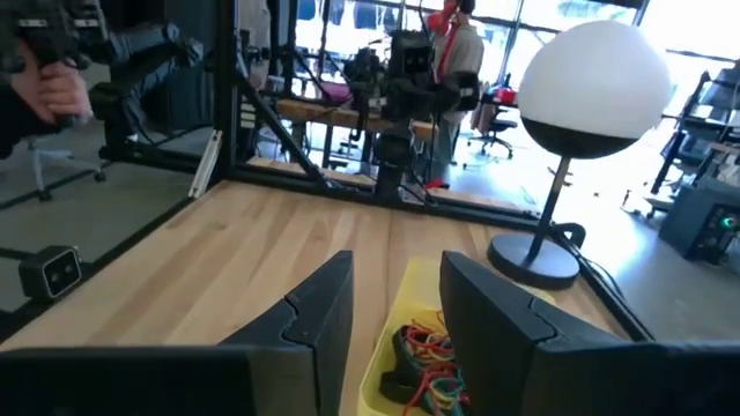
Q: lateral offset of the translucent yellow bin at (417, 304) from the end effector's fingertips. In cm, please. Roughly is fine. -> 6cm right
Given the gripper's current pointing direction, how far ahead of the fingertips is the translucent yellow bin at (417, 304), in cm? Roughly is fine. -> 34cm
